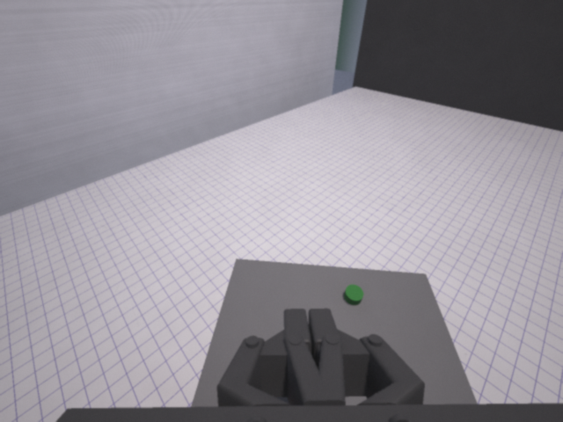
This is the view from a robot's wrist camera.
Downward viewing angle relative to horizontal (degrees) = 42
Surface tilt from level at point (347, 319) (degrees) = 0
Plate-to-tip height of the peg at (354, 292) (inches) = 0.3
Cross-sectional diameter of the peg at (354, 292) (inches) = 0.6
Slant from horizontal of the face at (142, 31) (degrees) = 90
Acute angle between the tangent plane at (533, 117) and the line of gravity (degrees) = 0
